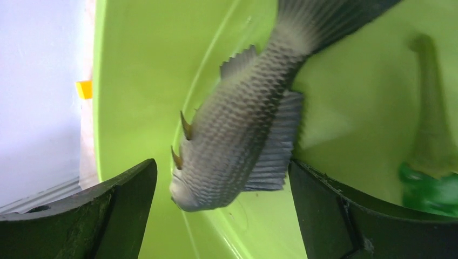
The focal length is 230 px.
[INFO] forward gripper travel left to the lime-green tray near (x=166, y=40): 4.3 cm
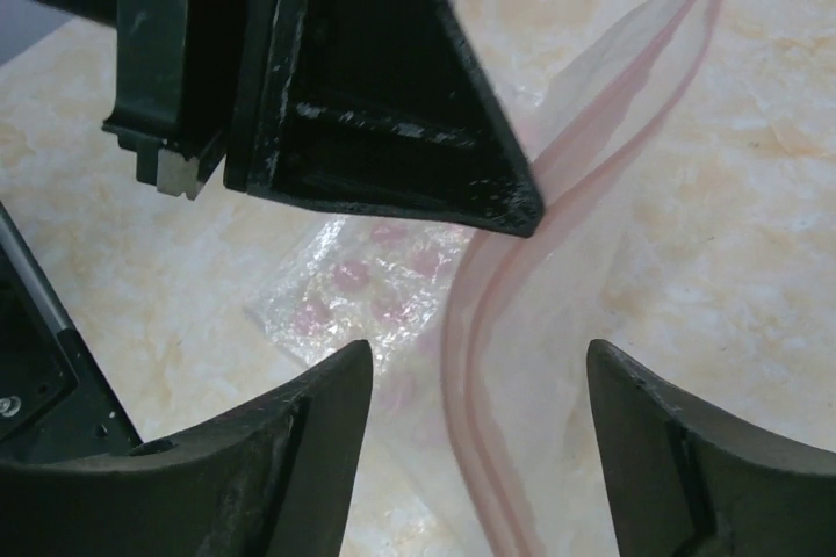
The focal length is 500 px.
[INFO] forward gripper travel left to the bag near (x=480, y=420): 5.2 cm
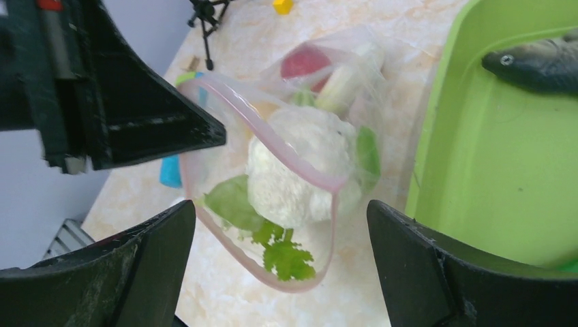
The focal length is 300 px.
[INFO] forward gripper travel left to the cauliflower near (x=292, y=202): 4.2 cm
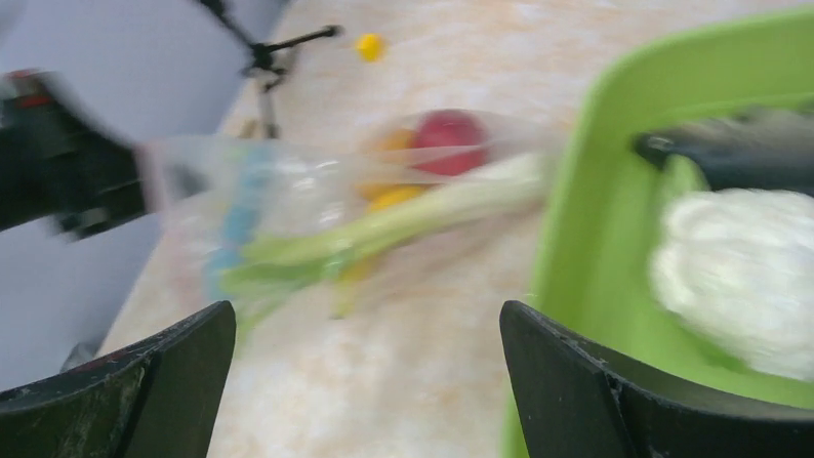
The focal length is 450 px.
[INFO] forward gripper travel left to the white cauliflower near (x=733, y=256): 6.8 cm
